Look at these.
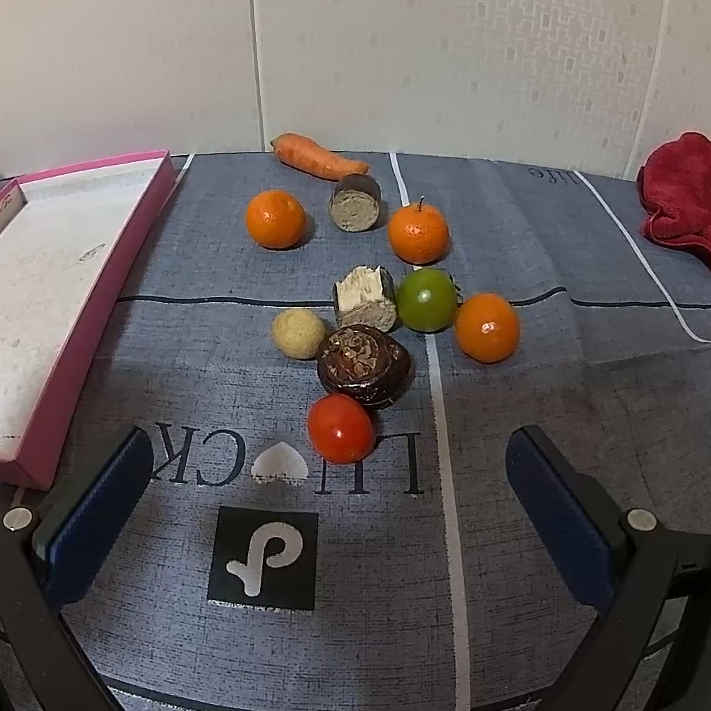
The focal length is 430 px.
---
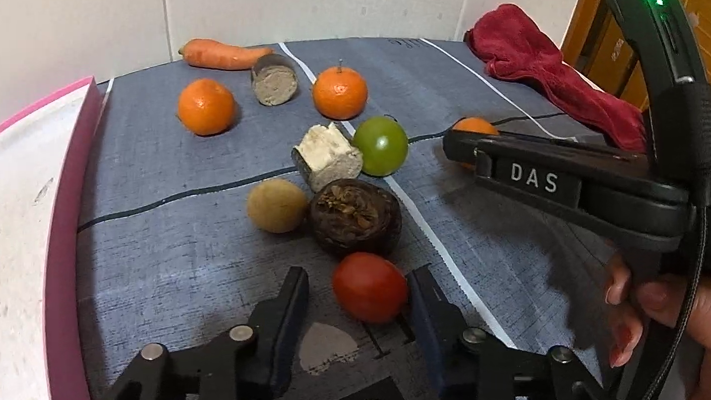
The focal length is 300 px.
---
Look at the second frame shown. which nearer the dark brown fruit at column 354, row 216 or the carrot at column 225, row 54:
the dark brown fruit
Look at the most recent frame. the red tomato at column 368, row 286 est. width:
31 millimetres
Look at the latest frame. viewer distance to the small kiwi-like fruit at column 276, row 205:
132 millimetres
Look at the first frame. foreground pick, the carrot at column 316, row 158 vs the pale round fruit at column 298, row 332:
the pale round fruit
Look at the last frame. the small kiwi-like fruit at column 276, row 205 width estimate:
30 millimetres
